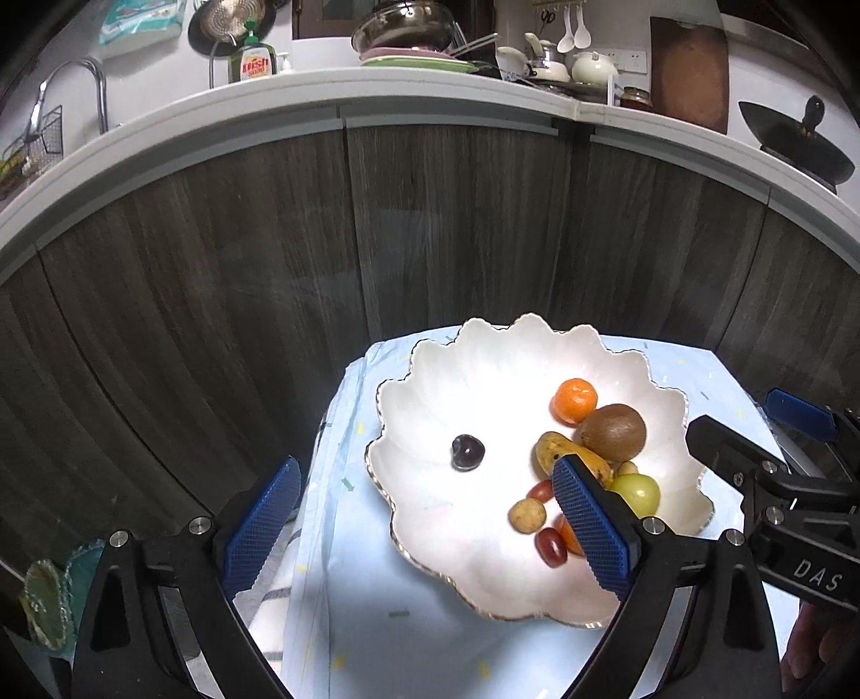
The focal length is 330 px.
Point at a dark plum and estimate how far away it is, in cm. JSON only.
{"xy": [467, 451], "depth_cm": 25.9}
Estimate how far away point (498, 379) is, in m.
0.33
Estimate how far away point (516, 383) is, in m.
0.33
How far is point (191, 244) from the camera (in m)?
0.28
